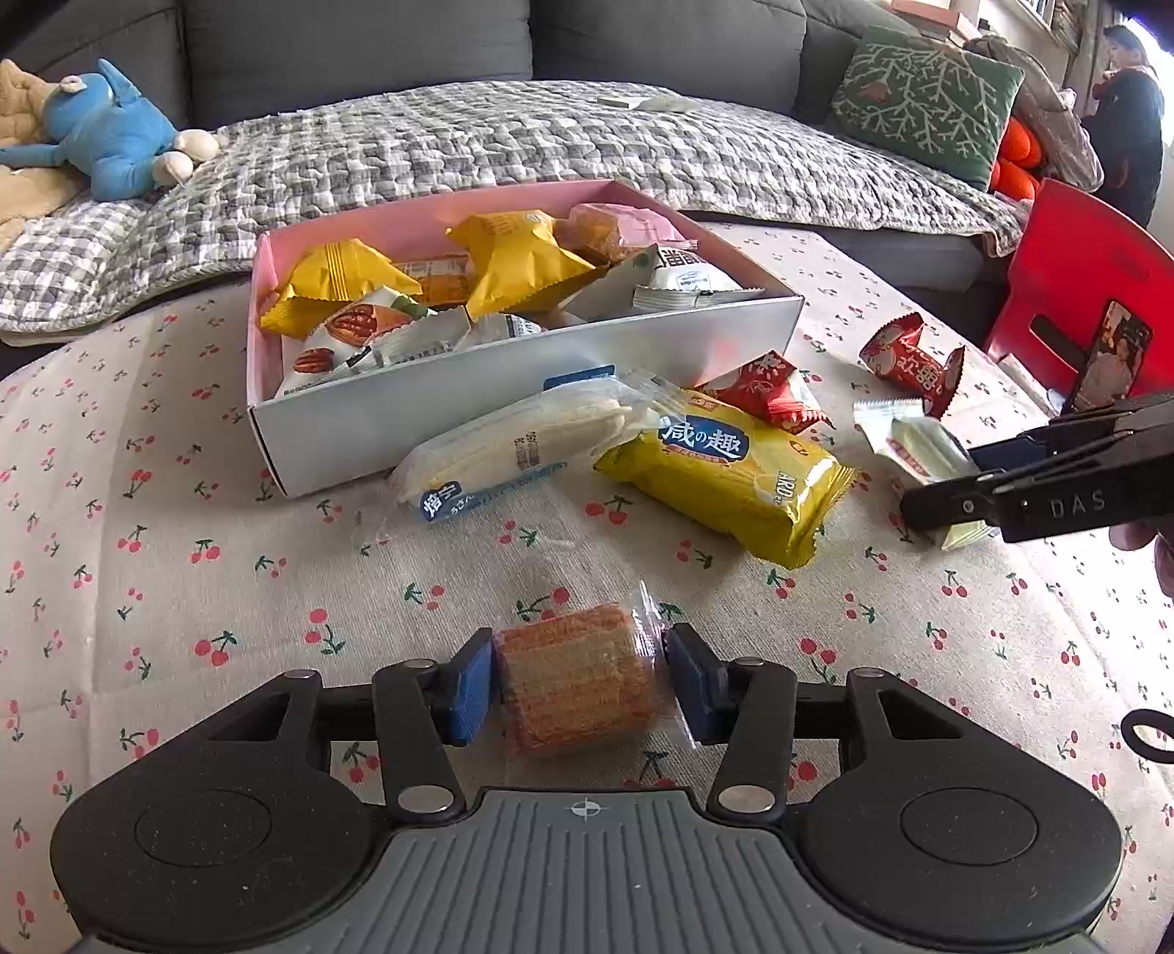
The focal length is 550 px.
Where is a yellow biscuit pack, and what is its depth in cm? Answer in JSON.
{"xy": [719, 465], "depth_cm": 19.2}
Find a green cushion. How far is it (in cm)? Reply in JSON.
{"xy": [919, 97], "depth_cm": 71.7}
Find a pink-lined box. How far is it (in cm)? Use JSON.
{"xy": [336, 432], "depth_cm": 18.4}
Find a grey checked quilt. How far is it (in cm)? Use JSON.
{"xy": [569, 124], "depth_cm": 39.9}
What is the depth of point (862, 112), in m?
0.805
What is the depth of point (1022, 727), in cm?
15.0
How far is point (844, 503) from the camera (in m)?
0.220
